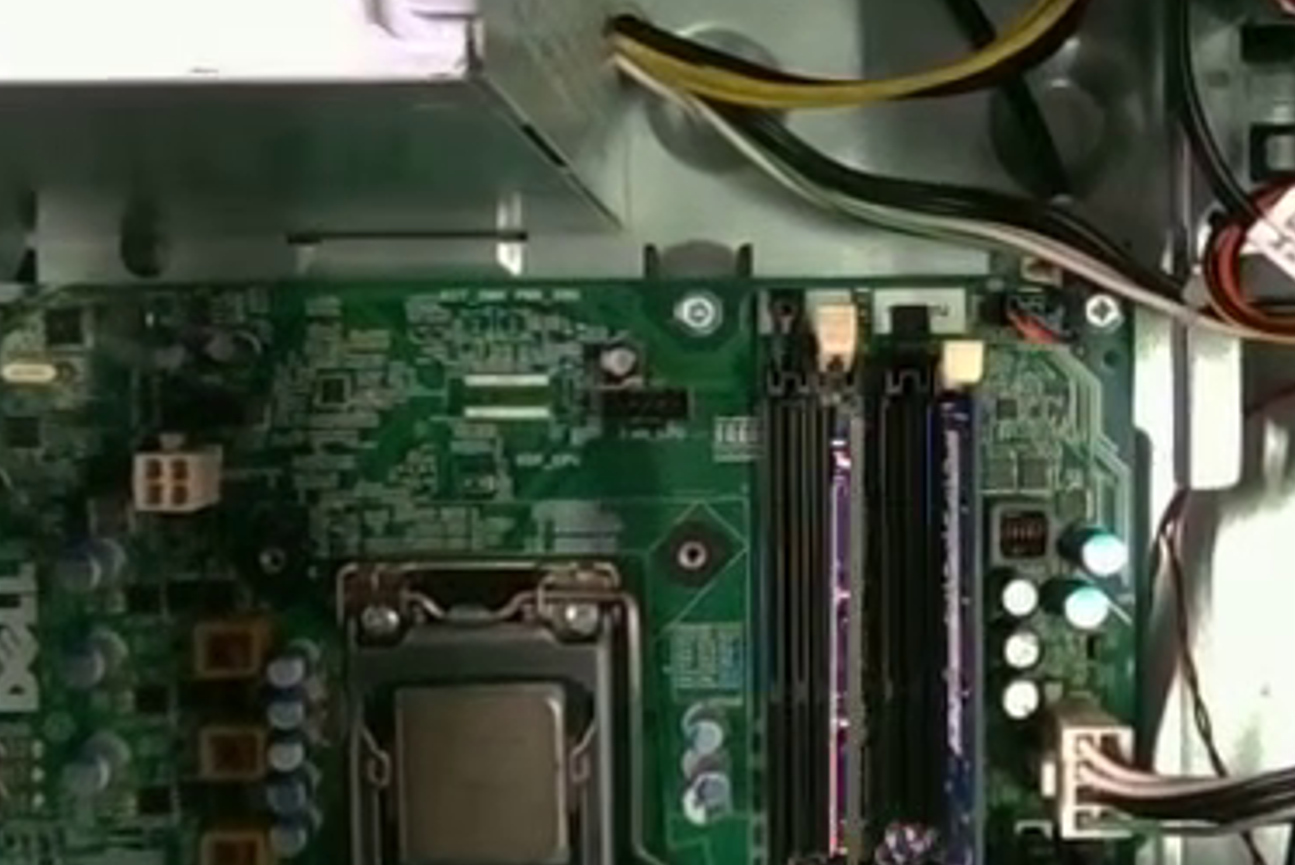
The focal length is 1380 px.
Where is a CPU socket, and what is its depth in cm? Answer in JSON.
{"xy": [491, 672], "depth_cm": 24.1}
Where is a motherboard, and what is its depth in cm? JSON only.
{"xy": [362, 672], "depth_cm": 24.1}
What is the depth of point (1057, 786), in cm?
23.0
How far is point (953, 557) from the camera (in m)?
0.233
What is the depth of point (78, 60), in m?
0.104
